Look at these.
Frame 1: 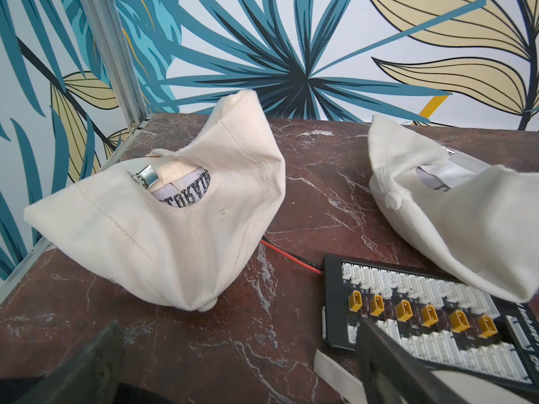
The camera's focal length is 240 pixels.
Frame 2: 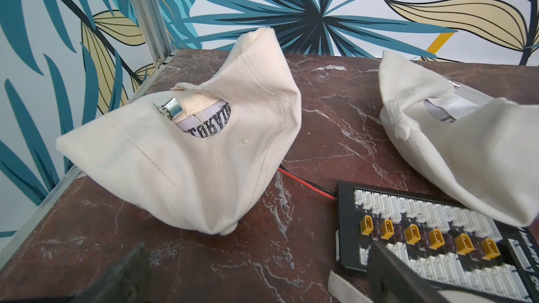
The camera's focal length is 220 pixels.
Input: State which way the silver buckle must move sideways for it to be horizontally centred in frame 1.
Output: right
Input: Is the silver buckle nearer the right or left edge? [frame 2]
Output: left
